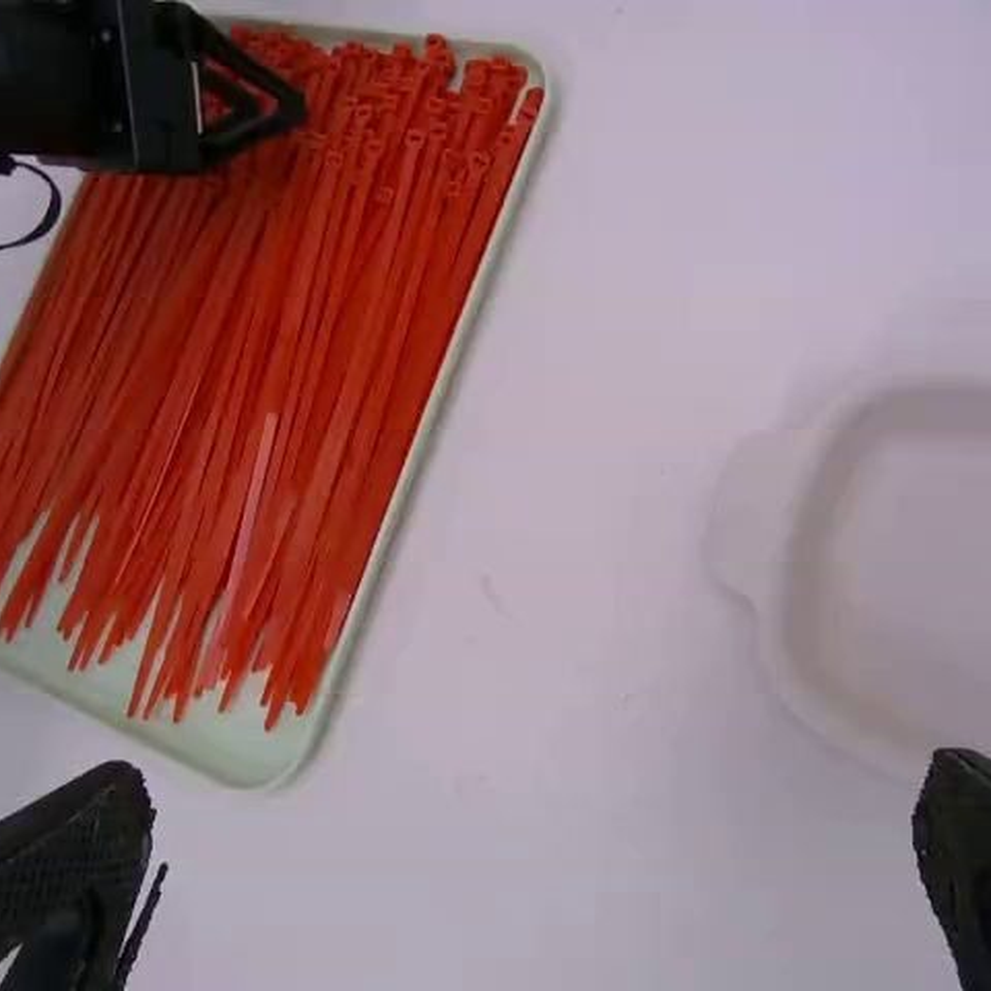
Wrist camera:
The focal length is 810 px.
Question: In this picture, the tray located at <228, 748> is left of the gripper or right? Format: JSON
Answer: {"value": "left"}

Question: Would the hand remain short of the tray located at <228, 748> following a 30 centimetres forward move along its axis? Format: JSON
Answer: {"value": false}

